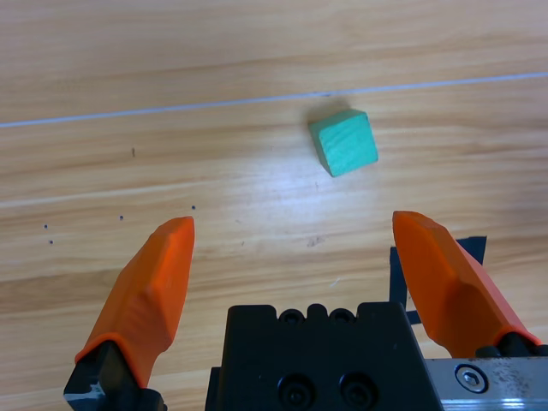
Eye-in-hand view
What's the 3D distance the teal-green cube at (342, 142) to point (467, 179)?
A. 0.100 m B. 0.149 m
B. 0.149 m
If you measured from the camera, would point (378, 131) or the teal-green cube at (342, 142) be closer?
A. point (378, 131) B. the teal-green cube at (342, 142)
B. the teal-green cube at (342, 142)
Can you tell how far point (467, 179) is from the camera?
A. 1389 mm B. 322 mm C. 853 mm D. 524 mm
B. 322 mm
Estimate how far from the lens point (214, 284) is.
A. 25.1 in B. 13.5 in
B. 13.5 in
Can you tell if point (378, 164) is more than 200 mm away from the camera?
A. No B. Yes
B. Yes
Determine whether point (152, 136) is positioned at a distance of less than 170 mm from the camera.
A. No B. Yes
A. No
